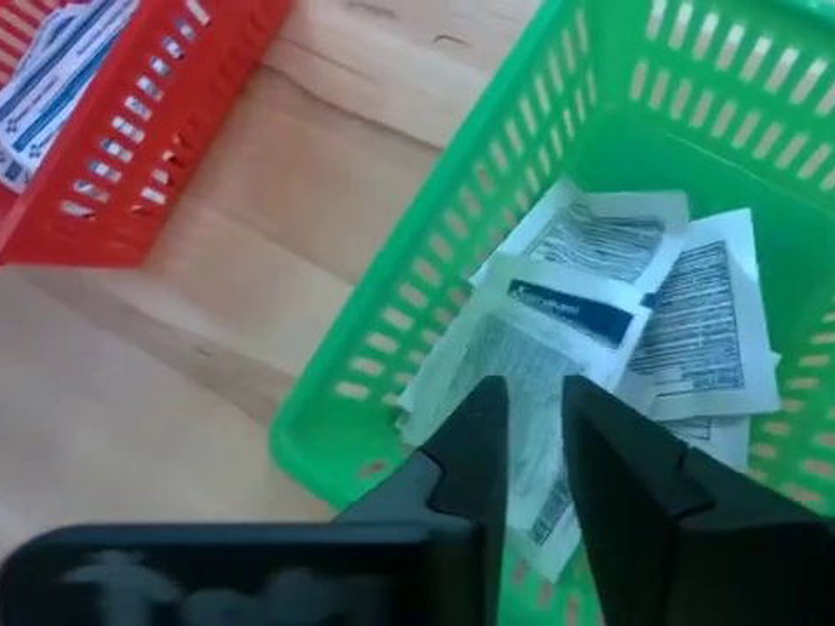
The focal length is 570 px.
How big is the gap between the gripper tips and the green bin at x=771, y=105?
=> 10.7 centimeters.
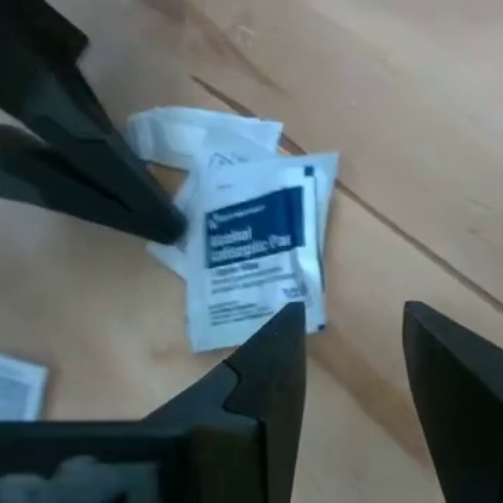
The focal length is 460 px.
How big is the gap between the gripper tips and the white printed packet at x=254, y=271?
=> 4.7 centimeters.
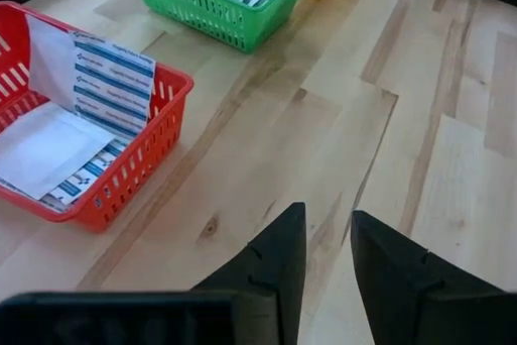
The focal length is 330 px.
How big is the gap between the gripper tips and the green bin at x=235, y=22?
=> 23.8 centimeters.
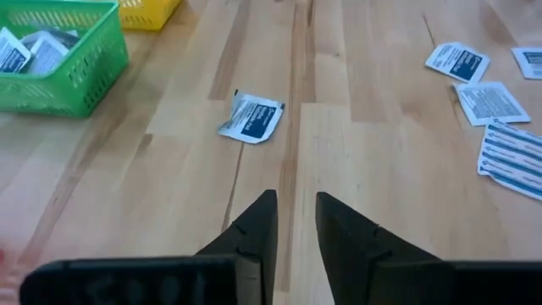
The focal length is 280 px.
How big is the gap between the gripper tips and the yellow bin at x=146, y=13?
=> 30.5 centimeters.
